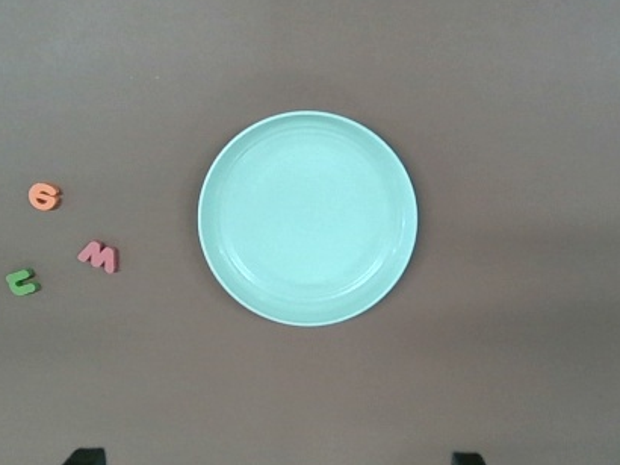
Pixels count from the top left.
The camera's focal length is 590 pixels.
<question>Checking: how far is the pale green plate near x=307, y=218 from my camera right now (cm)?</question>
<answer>55.3</answer>
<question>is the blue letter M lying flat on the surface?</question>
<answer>The M is pink, not blue, and it's lying on the surface.</answer>
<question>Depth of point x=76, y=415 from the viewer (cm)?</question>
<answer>61.2</answer>
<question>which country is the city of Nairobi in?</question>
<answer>Kenya</answer>
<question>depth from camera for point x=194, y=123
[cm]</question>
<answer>54.2</answer>
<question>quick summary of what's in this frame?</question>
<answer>A round turquoise plate sits on a plain grey-brown surface with three small colored letter pieces to its left and two dark gripper tips at the bottom edge.</answer>
